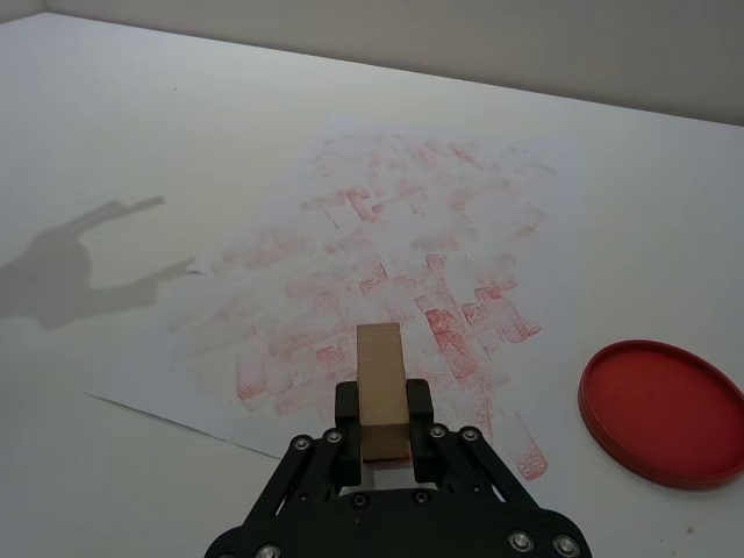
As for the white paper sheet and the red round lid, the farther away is the white paper sheet.
